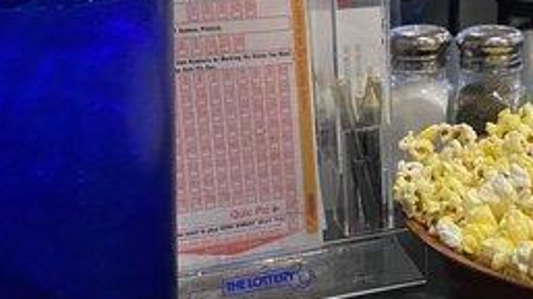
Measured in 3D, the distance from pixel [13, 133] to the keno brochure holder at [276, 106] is 185 mm.
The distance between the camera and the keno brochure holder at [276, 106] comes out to 678 mm.
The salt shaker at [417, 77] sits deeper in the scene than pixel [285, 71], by 173 mm.
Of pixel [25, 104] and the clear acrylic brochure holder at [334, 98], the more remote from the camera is the clear acrylic brochure holder at [334, 98].
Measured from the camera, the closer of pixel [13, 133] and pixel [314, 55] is pixel [13, 133].
